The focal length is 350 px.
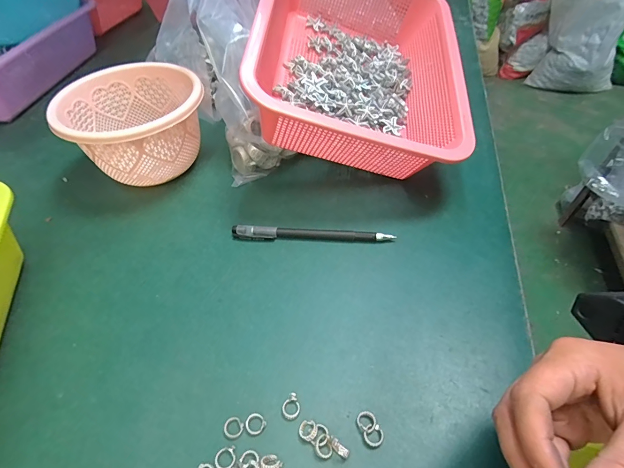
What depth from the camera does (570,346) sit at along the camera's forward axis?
0.171 meters

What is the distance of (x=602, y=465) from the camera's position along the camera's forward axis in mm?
144

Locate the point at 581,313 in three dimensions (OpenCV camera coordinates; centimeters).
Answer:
(18.5, 5.4, 24.2)

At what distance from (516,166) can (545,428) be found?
1.562 metres

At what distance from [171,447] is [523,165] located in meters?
1.659

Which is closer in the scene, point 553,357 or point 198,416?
point 553,357

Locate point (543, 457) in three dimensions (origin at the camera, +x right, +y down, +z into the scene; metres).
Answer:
(0.095, 0.092, 0.145)

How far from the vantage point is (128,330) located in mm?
285

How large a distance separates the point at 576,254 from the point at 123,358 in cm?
136.9

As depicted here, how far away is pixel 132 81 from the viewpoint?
1.353 ft

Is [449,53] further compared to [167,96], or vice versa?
[167,96]

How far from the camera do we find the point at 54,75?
21.53 inches

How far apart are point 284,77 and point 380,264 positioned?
0.809 ft

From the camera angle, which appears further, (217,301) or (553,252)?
(553,252)

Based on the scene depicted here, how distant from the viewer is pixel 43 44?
1.716 ft

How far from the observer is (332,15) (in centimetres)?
46.8

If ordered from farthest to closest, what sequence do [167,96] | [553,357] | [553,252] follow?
[553,252], [167,96], [553,357]

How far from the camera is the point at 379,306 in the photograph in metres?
0.291

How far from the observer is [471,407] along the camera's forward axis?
0.238 metres

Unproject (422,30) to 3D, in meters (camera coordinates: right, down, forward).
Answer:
(0.144, -0.263, 0.456)

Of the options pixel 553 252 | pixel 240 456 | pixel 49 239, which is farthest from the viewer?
pixel 553 252

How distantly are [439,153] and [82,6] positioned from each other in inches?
24.88

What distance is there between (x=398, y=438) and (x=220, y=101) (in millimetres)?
351
